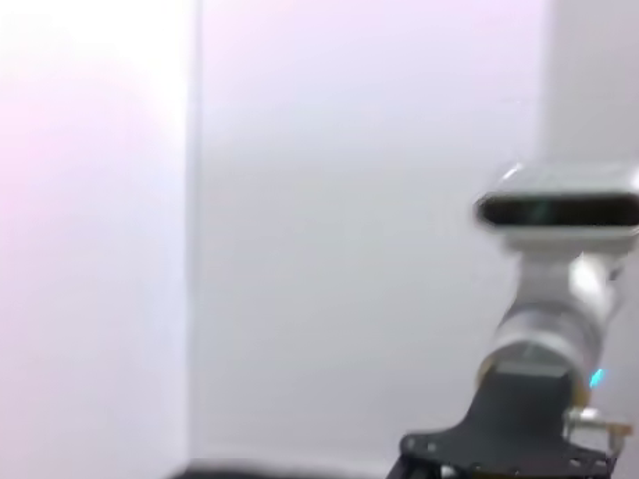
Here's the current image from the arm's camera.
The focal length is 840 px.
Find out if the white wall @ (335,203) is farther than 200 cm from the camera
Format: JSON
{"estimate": false}

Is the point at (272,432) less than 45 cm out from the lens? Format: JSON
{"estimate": false}

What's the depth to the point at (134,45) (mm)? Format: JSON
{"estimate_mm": 794}

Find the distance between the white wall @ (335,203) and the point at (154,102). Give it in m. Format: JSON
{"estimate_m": 0.216}

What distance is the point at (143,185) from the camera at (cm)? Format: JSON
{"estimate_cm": 81.9}

